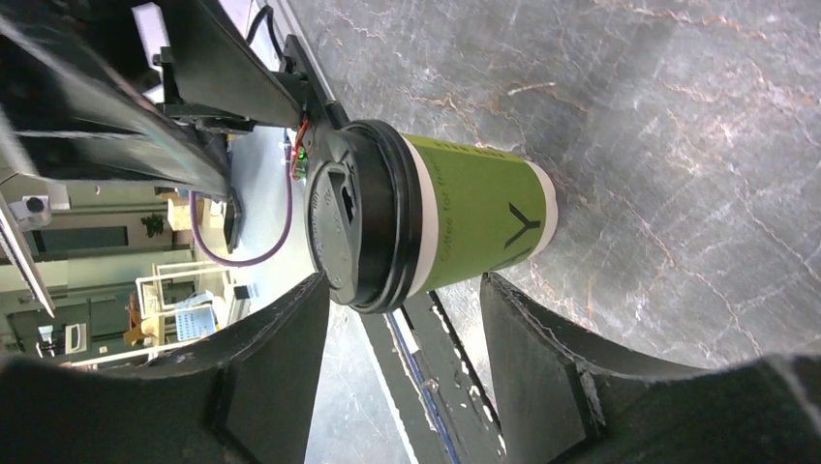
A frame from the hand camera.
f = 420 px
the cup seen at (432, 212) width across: 0.068 m
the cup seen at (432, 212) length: 0.118 m
